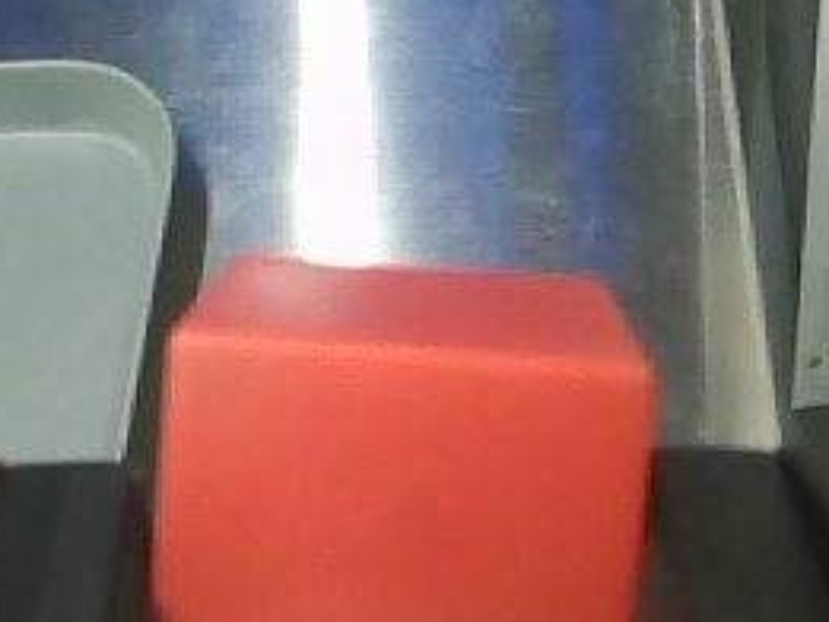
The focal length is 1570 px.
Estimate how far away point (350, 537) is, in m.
0.102
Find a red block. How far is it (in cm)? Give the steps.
Location: (404, 452)
Edges: (161, 519), (635, 561)
Size in pixels = sqrt((635 - 161)^2 + (561 - 519)^2) = 476 px
Real size ≈ 3.1 cm
Depth = focal length * real size / size in pixels = 1570 * 3.1 / 476 = 10.2 cm
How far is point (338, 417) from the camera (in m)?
0.101
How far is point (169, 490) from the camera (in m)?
0.103
